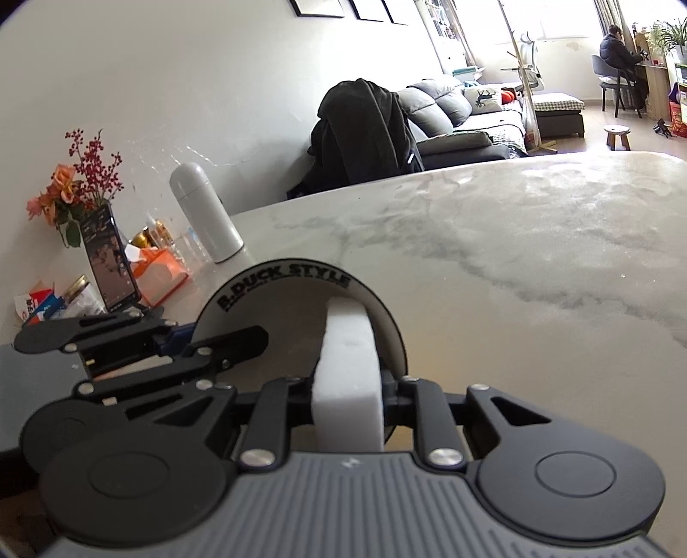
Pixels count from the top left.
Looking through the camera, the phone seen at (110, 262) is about 39.2 cm away.
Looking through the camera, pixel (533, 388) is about 15.9 cm away.
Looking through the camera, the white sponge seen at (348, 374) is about 9.0 cm away.
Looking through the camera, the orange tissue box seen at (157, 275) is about 49.2 cm away.
